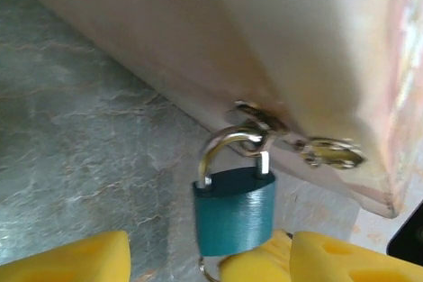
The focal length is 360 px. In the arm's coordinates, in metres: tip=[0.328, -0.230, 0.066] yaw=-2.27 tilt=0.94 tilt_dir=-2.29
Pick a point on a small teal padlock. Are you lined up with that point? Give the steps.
Small teal padlock: at (234, 211)
Spot straight below the gripper: (84, 176)
Offset right in the picture ≈ 0.015 m
Offset up in the picture ≈ 0.001 m
Picture right, in the arm's axes = (cos(yaw), sin(yaw)) = (cos(-2.27), sin(-2.27)) = (-0.644, -0.765)
Picture up, in the arm's axes = (-sin(yaw), cos(yaw)) = (0.765, -0.644)
Move = offset right × picture right + offset up × picture up = 0.015 × (-0.644, -0.765) + 0.001 × (0.765, -0.644) = (-0.009, -0.012) m
New position = tip + move = (0.328, -0.230) + (-0.009, -0.012) = (0.319, -0.242) m
Length of the move = √((-0.009)² + (-0.012)²) = 0.015 m
Lined up (within 0.02 m)? 0.015 < 0.02, so yes
